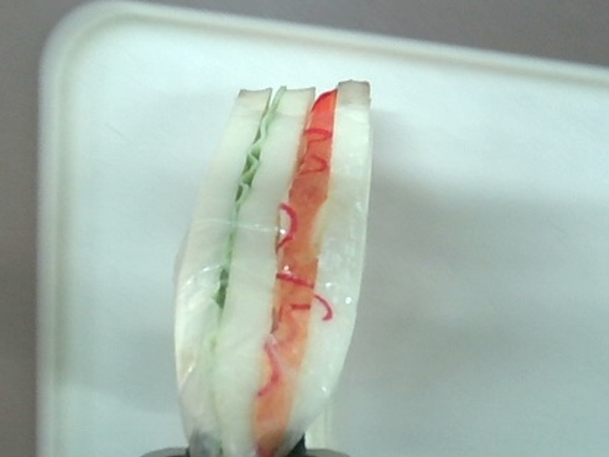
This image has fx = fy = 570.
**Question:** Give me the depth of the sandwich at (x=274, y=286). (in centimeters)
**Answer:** 14.0cm.

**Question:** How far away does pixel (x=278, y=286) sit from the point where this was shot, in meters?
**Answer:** 0.140m.

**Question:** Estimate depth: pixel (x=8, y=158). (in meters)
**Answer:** 0.256m.

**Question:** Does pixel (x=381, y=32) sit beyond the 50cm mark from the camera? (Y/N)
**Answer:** N.

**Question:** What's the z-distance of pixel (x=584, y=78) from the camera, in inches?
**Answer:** 9.3in.

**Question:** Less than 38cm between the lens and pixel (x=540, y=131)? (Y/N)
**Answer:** Y.

